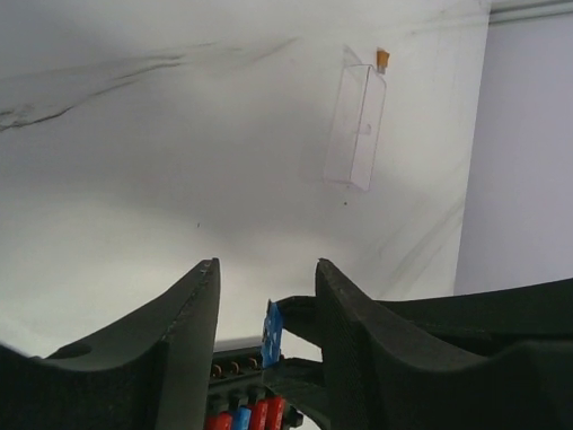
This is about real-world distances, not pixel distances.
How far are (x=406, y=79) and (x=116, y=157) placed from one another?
0.353 metres

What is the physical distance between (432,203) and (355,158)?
0.246 meters

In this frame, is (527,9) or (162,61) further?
(527,9)

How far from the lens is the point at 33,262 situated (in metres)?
0.156

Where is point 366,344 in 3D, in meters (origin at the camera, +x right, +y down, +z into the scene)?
(0.014, 0.023, 0.080)

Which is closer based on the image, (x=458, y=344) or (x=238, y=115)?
(x=458, y=344)

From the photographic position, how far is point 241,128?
24.6 centimetres

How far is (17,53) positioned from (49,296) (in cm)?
8.8

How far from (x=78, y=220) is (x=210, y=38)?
0.112 metres

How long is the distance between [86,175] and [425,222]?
468mm

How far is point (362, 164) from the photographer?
0.383 meters

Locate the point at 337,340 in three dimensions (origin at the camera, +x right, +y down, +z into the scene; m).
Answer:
(0.012, 0.030, 0.105)

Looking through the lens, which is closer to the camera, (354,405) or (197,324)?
(354,405)

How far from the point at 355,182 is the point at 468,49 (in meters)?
0.414

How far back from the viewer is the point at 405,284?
0.520 m

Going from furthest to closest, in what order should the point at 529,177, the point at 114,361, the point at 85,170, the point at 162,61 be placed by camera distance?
the point at 529,177
the point at 162,61
the point at 85,170
the point at 114,361

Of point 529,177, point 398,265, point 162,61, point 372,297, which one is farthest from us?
point 529,177

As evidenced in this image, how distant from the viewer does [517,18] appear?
785mm

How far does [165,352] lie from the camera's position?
0.081m

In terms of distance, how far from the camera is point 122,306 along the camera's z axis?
19.1 centimetres

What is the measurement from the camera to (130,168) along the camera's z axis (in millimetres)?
188

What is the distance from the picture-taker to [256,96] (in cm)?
25.5

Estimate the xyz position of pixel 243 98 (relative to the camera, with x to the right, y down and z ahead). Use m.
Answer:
(-0.024, -0.065, 0.244)
